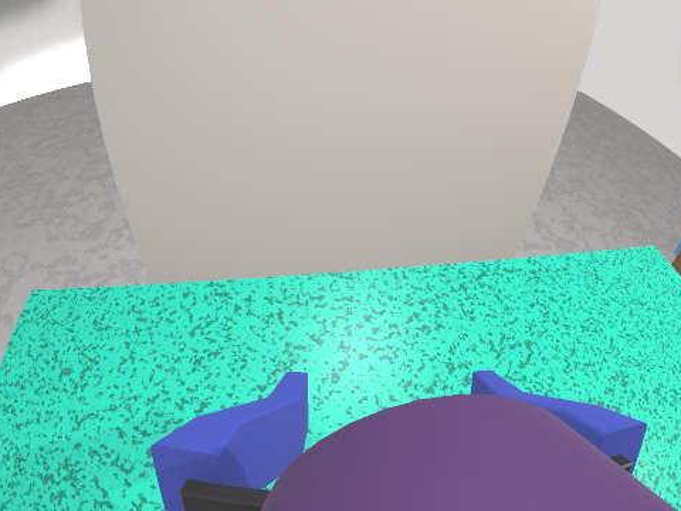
### I need to line up with point (336, 388). How far sideways, in millimeters? Return JSON. Count right as positive.
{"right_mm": -22}

### Tell me how to nudge the arm so it's aiming right at point (185, 61). (in millimeters) Return JSON. Count right and down as positive.
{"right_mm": -201, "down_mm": -274}

### How far ahead of your fingertips is point (409, 365), counting only the way the gripper faces, in millimeters? Return JSON.
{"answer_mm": 80}

### Is point (409, 365) left or right of the robot hand? Return JSON.
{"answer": "right"}

### After going 400 mm forward, am I still short of point (185, 61)? Return JSON.
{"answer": false}

### How far is point (336, 388) from where the picture was taken, in millimeters? Return JSON.
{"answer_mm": 198}

